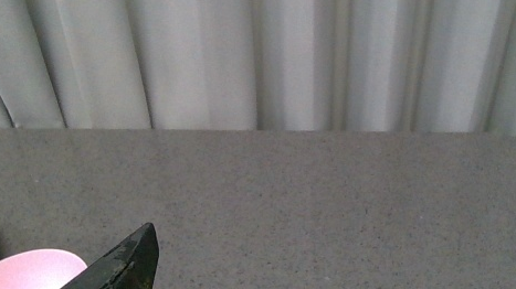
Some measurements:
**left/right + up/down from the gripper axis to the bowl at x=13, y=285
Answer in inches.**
10.9 in to the left, 10.3 in down

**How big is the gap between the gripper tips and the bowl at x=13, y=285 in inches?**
17.2 in

